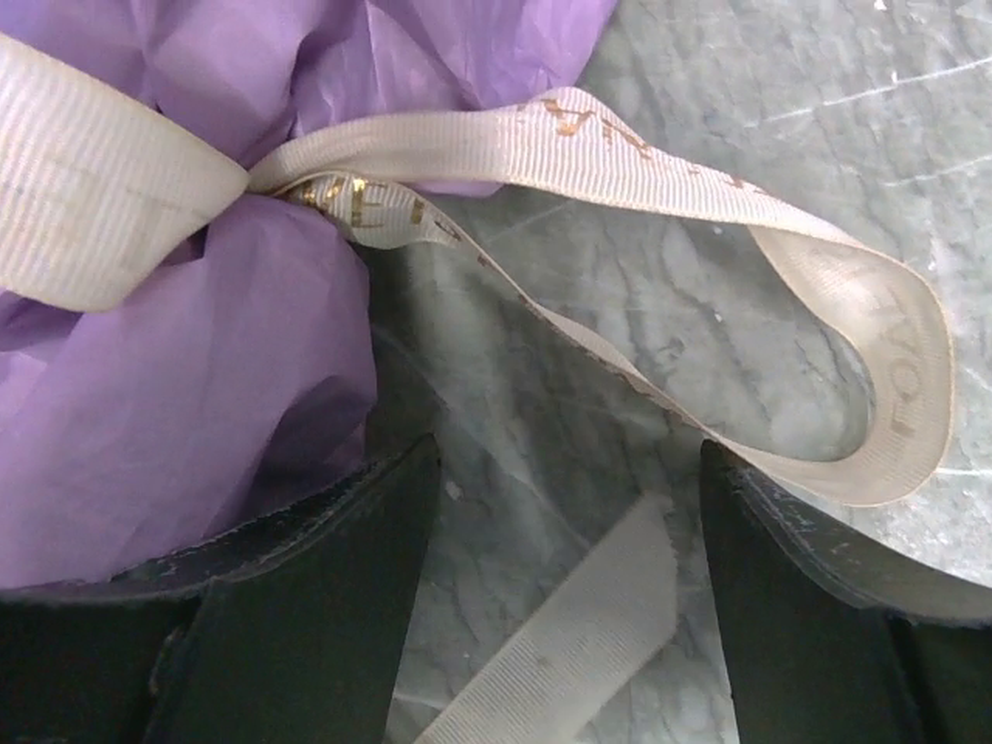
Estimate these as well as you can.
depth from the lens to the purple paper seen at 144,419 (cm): 10
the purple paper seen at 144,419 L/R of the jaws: left
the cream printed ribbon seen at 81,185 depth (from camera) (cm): 9
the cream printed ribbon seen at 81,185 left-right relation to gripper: left
